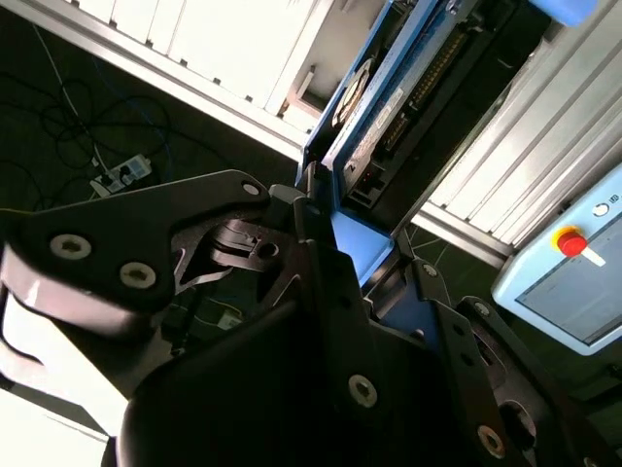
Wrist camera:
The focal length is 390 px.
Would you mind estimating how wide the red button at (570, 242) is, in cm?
Around 3.1 cm, I'd say.

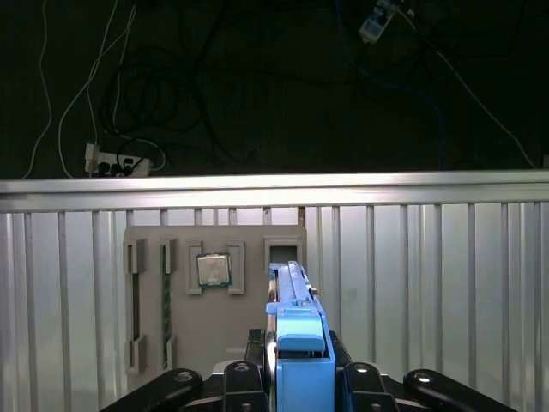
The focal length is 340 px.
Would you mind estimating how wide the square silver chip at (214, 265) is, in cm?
Around 3.5 cm, I'd say.

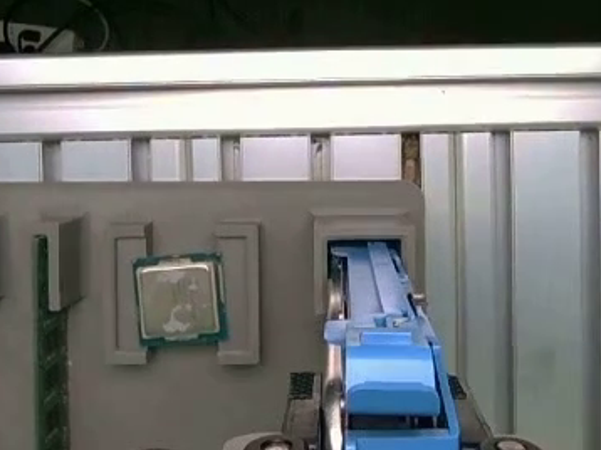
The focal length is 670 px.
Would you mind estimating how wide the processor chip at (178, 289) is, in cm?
Around 3.6 cm, I'd say.

